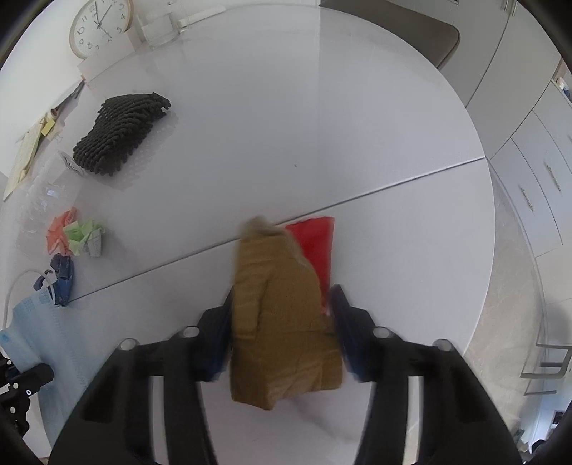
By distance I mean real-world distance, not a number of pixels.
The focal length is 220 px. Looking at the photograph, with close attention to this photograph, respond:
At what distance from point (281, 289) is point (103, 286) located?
0.531ft

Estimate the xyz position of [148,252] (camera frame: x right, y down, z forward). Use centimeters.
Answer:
(-10.3, 1.2, 14.7)

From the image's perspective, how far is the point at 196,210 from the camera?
0.156m

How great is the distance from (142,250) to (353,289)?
0.157m

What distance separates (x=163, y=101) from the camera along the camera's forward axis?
0.609 ft

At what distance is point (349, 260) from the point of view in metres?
0.138

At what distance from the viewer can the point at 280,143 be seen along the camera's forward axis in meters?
0.172

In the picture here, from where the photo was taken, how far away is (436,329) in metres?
0.117

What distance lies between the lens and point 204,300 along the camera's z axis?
0.133 meters

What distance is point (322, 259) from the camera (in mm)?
125

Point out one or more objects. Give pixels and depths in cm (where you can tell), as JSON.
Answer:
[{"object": "clock", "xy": [100, 27]}, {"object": "glass holder", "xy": [159, 31]}, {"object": "brown taped package", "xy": [283, 315], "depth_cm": 8.8}]

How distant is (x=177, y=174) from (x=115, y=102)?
0.173 metres

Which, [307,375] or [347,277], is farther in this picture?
[347,277]

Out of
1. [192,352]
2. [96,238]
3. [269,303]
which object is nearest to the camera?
[192,352]

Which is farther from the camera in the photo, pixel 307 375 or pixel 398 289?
pixel 398 289

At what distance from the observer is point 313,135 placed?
17.4cm

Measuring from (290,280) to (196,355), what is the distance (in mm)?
50

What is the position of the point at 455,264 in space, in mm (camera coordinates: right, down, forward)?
(133, 21, 131)
